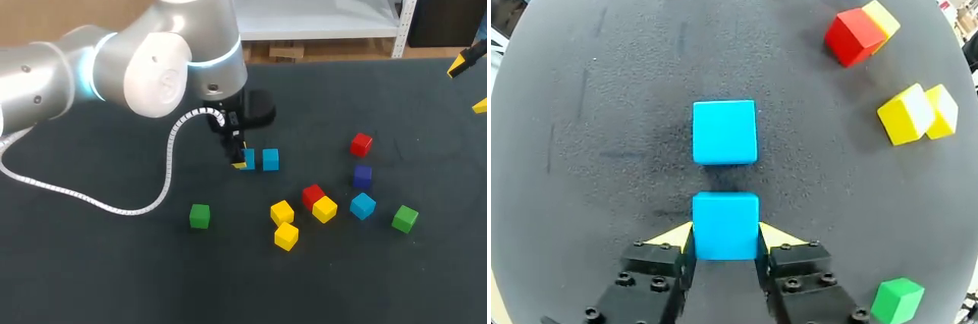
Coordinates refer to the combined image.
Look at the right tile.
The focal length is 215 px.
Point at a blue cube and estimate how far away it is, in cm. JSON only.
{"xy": [725, 223], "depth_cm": 10.0}
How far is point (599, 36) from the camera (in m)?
0.150
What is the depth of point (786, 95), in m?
0.134
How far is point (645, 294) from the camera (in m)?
0.058
